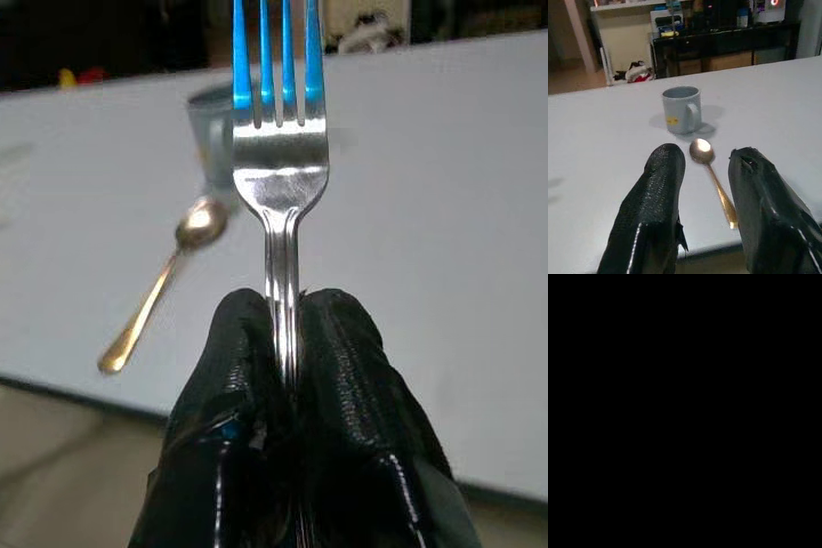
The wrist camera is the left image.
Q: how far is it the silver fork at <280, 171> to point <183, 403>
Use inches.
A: I'd say 2.7 inches.
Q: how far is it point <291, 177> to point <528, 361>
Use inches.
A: I'd say 7.2 inches.
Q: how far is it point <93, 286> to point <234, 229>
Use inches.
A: I'd say 4.6 inches.
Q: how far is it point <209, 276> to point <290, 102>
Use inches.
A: I'd say 8.5 inches.
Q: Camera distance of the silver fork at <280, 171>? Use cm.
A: 11.9 centimetres, roughly.
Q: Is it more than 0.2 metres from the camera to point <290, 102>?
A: no
